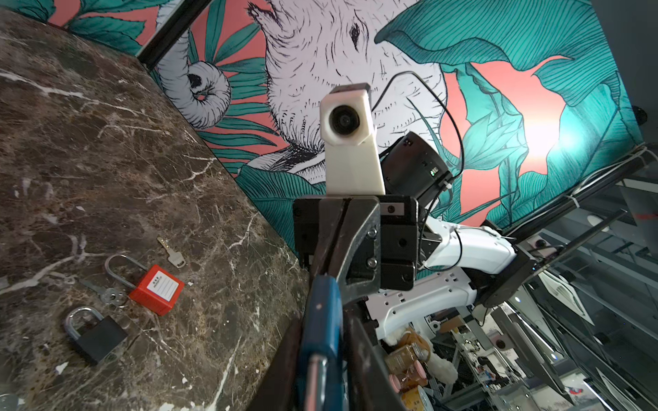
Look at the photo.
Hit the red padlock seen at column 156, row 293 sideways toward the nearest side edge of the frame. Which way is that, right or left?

left

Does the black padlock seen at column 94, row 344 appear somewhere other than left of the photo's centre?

no

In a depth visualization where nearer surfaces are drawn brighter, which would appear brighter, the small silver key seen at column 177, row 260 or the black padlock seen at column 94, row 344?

the black padlock

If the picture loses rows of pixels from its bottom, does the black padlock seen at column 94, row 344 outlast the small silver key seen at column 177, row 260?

no

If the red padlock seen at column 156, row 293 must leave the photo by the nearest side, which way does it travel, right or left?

left

